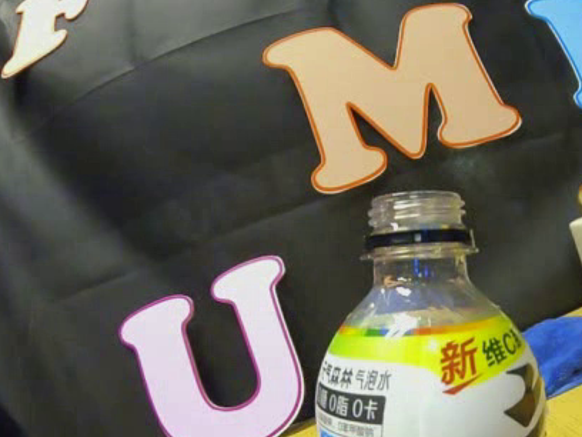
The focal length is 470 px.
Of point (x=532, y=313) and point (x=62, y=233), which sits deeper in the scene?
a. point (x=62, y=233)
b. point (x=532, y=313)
a. point (x=62, y=233)
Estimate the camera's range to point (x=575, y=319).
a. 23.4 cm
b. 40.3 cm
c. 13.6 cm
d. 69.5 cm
b. 40.3 cm
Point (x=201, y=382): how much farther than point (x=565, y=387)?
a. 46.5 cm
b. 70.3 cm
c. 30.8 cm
c. 30.8 cm
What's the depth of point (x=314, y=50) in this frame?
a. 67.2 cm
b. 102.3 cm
a. 67.2 cm
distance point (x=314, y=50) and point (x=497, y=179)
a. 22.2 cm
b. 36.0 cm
b. 36.0 cm
